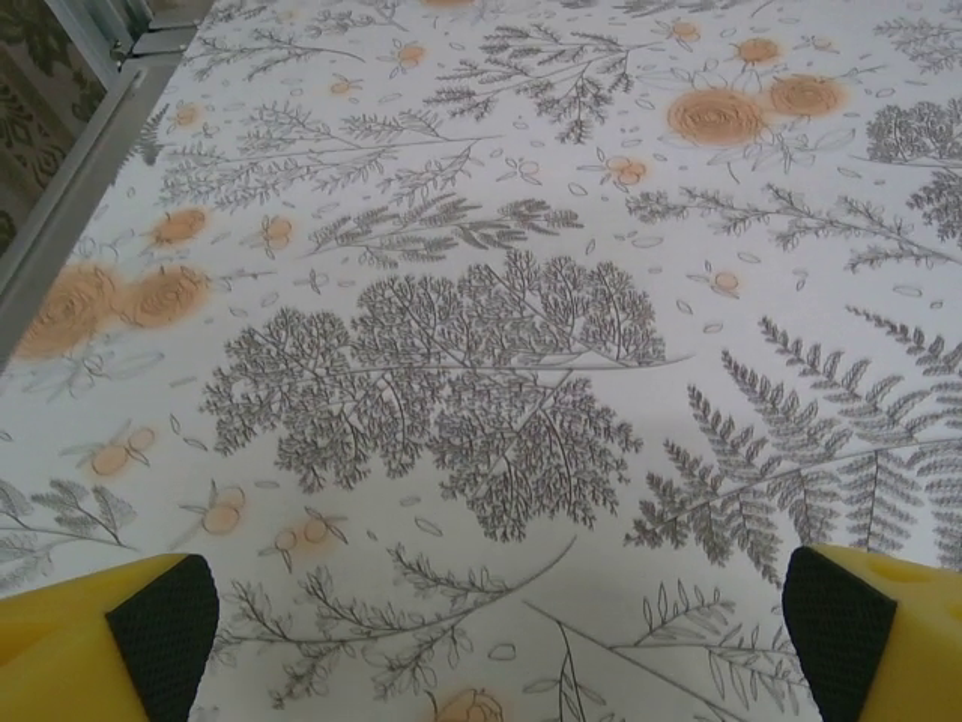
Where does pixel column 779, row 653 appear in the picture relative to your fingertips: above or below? below
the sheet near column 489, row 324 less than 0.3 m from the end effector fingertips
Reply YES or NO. YES
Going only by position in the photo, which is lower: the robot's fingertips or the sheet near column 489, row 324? the robot's fingertips
